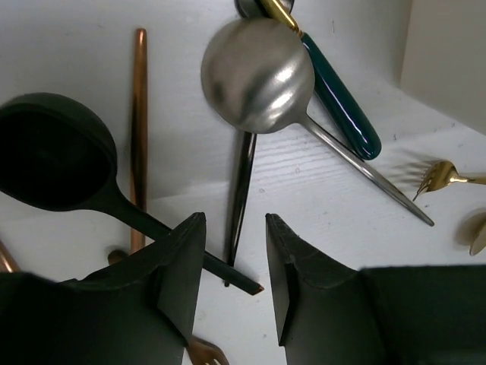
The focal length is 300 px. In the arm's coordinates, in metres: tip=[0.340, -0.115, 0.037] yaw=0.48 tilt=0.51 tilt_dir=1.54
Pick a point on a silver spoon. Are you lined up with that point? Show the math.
Silver spoon: at (257, 71)
Where the gripper would land: (223, 197)
Offset right in the image ≈ 0.014 m
Offset up in the image ≈ 0.068 m
Image right, in the arm's axes = (cos(yaw), sin(yaw)) = (cos(0.48), sin(0.48)) = (0.887, 0.462)
Image up, in the arm's axes = (-sin(yaw), cos(yaw)) = (-0.462, 0.887)
Move = offset right × image right + offset up × image up = 0.014 × (0.887, 0.462) + 0.068 × (-0.462, 0.887) = (-0.019, 0.067) m
Goal = tip + move = (0.340, -0.115) + (-0.019, 0.067) = (0.321, -0.048) m
Distance to move = √((-0.019)² + 0.067²) = 0.070 m
Lined up (within 0.02 m)? 0.070 ≥ 0.02, so no
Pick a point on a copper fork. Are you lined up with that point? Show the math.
Copper fork: at (443, 174)
Where the gripper would land: (223, 197)
Offset right in the image ≈ 0.154 m
Offset up in the image ≈ -0.003 m
Image right, in the arm's axes = (cos(yaw), sin(yaw)) = (cos(0.48), sin(0.48)) = (0.887, 0.462)
Image up, in the arm's axes = (-sin(yaw), cos(yaw)) = (-0.462, 0.887)
Move = offset right × image right + offset up × image up = 0.154 × (0.887, 0.462) + (-0.003) × (-0.462, 0.887) = (0.138, 0.068) m
Goal = tip + move = (0.340, -0.115) + (0.138, 0.068) = (0.478, -0.047) m
Distance to move = √(0.138² + 0.068²) = 0.154 m
Lined up (within 0.02 m)? 0.154 ≥ 0.02, so no
